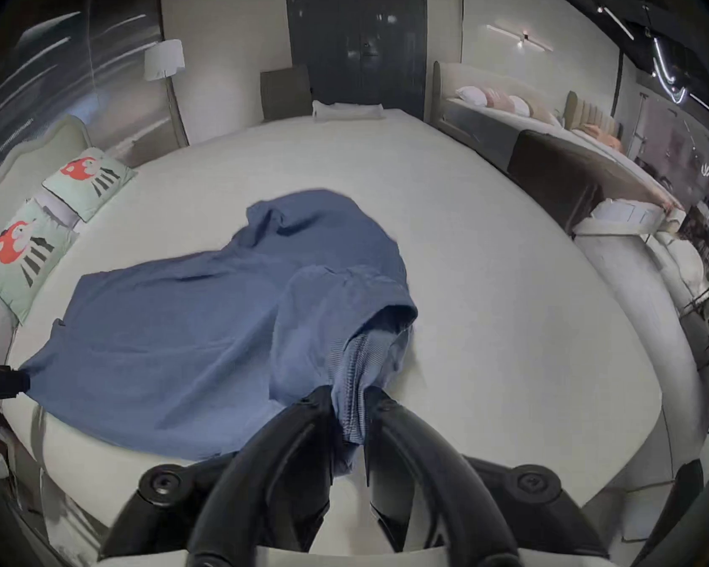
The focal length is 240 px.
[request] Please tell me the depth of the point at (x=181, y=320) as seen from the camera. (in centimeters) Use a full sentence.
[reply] Looking through the camera, the point at (x=181, y=320) is about 21 centimeters away.
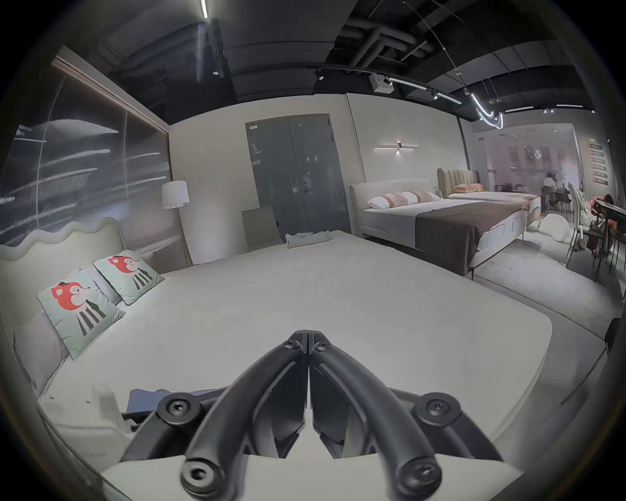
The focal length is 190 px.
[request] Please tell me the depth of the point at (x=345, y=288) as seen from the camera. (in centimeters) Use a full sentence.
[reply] Looking through the camera, the point at (x=345, y=288) is about 57 centimeters away.
